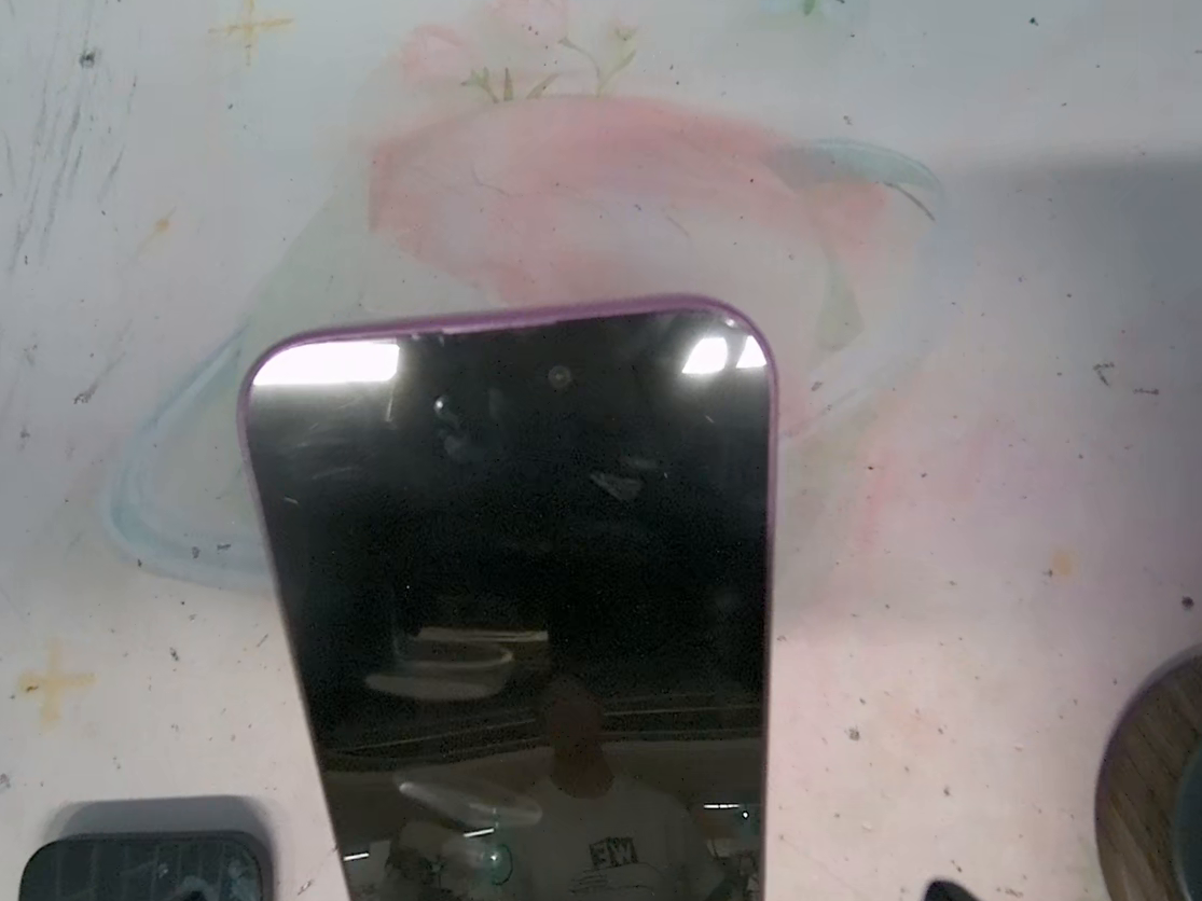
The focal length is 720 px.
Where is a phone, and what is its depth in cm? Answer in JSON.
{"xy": [517, 476], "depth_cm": 9.6}
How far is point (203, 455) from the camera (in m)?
0.23
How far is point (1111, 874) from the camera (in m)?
0.18
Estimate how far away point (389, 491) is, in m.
0.10
